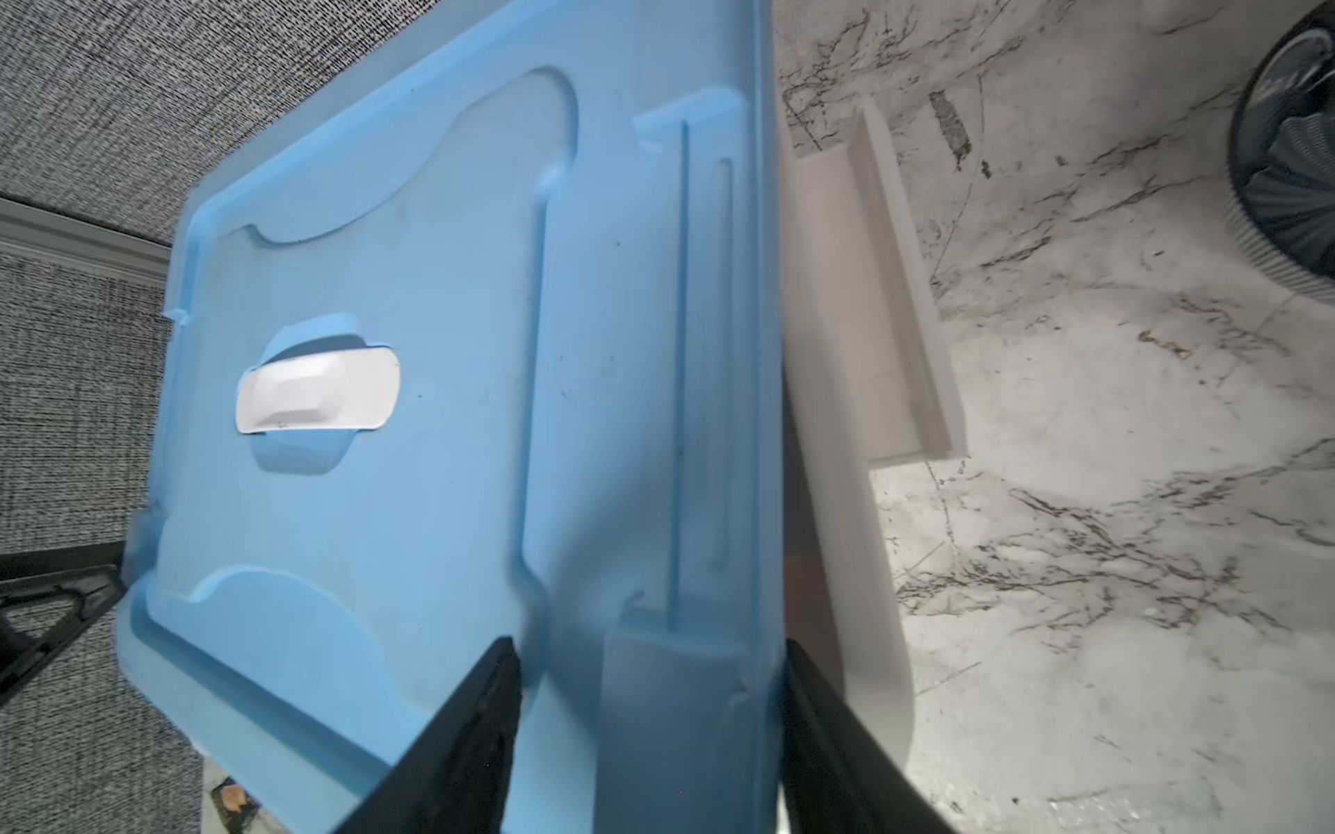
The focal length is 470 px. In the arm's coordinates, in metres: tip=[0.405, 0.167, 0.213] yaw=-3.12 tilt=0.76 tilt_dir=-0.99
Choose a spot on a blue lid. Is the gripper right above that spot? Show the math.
Blue lid: pixel (503, 210)
Going straight down, the gripper lands at: (642, 667)
Error right in the image ≈ -0.047 m
Error up in the image ≈ 0.107 m
Image right, in the arm's axes = (cos(yaw), sin(yaw)) = (cos(-3.12), sin(-3.12)) = (-1.000, -0.022)
Image up, in the arm's axes = (-sin(yaw), cos(yaw)) = (0.022, -1.000)
Move = error right × image right + error up × image up = -0.047 × (-1.000, -0.022) + 0.107 × (0.022, -1.000) = (0.049, -0.106) m
Target = tip + move = (0.405, 0.167) + (0.049, -0.106) = (0.454, 0.061) m
Length of the move = √(0.049² + (-0.106)²) = 0.117 m
Lined up (within 0.02 m)? 0.117 ≥ 0.02, so no
